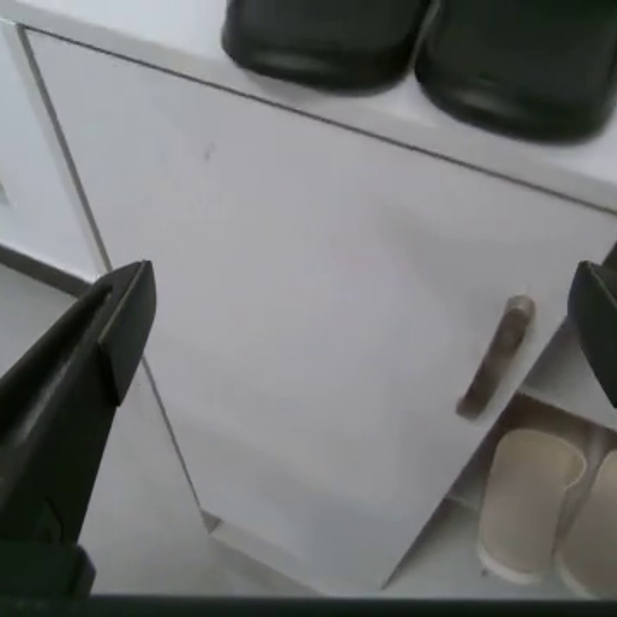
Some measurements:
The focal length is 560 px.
Measured across, the pale slippers at x=535, y=504 comes to seventy-two millimetres.
Measured along its longest side, the pale slippers at x=535, y=504 is about one hundred fifty-two millimetres.
The pale slippers at x=535, y=504 is at a depth of five hundred thirty-nine millimetres.
